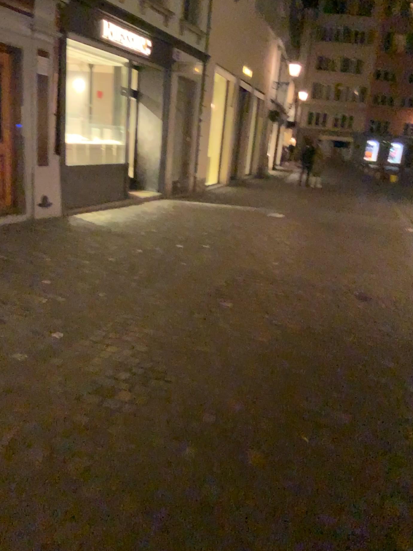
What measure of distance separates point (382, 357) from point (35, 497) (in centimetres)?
258

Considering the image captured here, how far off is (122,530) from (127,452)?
0.46 meters

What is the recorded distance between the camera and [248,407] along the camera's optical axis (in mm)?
2650

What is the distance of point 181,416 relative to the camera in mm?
2501

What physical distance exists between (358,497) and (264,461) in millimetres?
424

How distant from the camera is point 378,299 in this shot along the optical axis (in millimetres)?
4999

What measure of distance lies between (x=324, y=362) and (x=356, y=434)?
34.0 inches

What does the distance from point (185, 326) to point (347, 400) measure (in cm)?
141

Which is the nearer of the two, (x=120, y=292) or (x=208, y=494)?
(x=208, y=494)

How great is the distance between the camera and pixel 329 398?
9.33ft

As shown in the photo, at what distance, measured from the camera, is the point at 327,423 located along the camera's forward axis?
8.47 ft

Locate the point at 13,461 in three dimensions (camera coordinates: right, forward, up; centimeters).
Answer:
(-83, 205, -80)

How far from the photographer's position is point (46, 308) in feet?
12.6

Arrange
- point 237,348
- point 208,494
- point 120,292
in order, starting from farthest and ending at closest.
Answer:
point 120,292, point 237,348, point 208,494

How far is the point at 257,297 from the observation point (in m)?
4.67

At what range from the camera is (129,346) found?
3.32 meters

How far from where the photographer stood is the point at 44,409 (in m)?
2.47

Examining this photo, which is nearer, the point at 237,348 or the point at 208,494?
the point at 208,494

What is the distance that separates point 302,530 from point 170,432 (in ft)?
2.61

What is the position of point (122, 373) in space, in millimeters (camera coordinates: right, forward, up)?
(-511, 2917, -601)

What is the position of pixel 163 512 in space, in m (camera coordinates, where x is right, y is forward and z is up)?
(-0.17, 1.83, -0.91)

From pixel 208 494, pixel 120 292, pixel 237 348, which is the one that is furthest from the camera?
pixel 120 292
